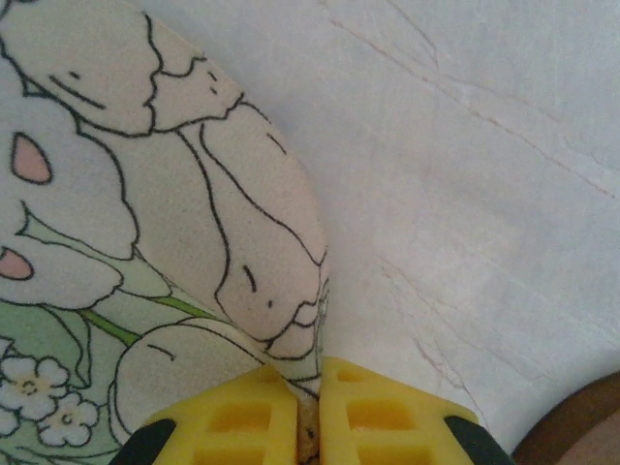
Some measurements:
- Tell me how far into the scene the surface at x=498, y=414 sits, measured from the camera. Use m.
- roughly 0.116 metres
- Of the surface at x=234, y=199 and the surface at x=547, y=437, which one is farther from the camera?
- the surface at x=547, y=437
- At what distance from the camera does the surface at x=202, y=274 appear (m)?
- roughly 0.078 metres
- What's the z-distance of the surface at x=205, y=133 from the camera (m)?
- roughly 0.072 metres
